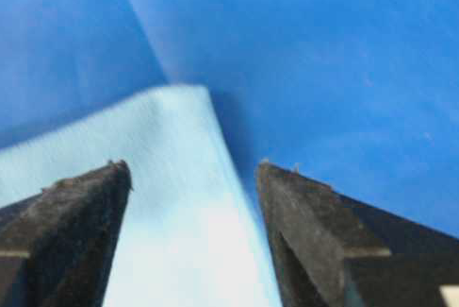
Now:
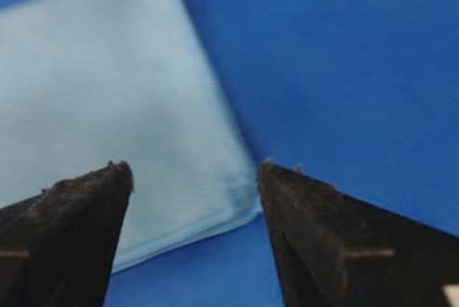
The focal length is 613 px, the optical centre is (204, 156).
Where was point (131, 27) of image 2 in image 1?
[157, 184]
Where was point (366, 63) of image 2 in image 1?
[456, 226]
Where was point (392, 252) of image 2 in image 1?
on the gripper
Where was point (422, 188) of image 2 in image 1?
out of view
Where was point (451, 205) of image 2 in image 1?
out of view
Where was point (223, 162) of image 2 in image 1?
out of view
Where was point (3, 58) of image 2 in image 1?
out of view
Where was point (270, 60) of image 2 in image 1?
hidden
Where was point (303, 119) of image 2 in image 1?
out of view
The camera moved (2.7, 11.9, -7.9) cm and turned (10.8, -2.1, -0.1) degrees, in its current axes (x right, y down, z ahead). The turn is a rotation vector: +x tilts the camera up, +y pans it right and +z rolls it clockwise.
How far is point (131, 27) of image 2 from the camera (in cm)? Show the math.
In image 1: (157, 184)
Lens distortion: small
Corrected for the turn = (157, 184) rotated by (-10.8, 2.1, 0.1) degrees = (179, 302)
Disparity in y = 302 - 27 = 275 px
Pixels from centre = 302 - 156 = 146 px
Depth = (focal length * move down - pixels from centre * move ahead) / disparity = (613 * 11.9 - 146 * (-7.9)) / 275 = (7294.7 - (-1153.4)) / 275 = 8448.1 / 275 = 30.7 cm
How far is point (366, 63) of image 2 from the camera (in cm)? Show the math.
In image 1: (456, 226)
Lens distortion: small
Corrected for the turn = (456, 226) rotated by (-10.8, 2.1, 0.1) degrees = (494, 350)
Disparity in y = 350 - 63 = 287 px
Pixels from centre = 350 - 156 = 194 px
Depth = (focal length * move down - pixels from centre * move ahead) / disparity = (613 * 11.9 - 194 * (-7.9)) / 287 = (7294.7 - (-1532.6)) / 287 = 8827.3 / 287 = 30.8 cm
